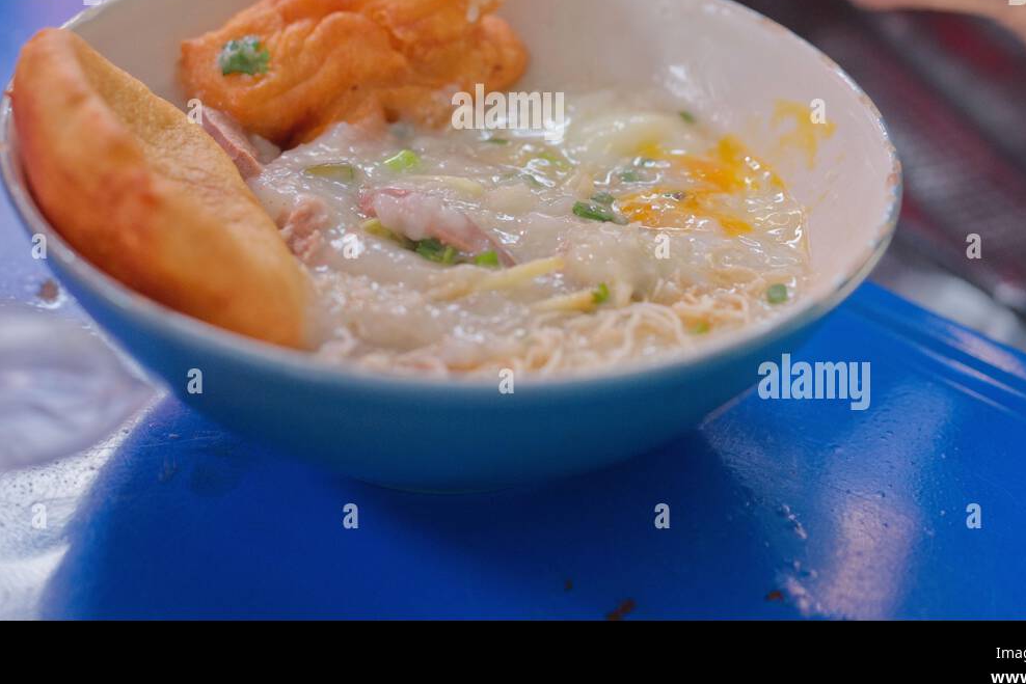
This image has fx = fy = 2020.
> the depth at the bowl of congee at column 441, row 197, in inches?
16.3
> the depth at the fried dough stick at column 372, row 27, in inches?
18.0
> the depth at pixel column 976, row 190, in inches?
23.4
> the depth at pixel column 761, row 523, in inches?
15.2
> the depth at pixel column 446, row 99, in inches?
18.1
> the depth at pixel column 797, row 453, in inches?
15.8
